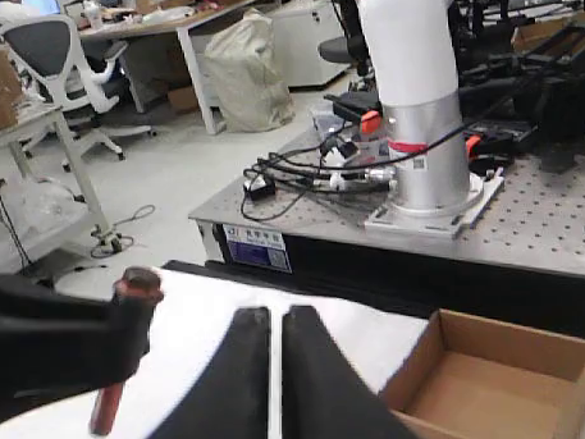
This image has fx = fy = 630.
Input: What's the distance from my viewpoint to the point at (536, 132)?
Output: Approximately 35.3 inches.
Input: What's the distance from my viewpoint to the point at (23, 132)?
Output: Approximately 96.0 inches.
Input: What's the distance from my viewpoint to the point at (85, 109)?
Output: Approximately 156.9 inches.
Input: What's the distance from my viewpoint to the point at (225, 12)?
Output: Approximately 146.6 inches.
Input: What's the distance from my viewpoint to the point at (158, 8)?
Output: Approximately 150.6 inches.
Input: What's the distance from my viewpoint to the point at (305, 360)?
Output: Approximately 3.9 inches.
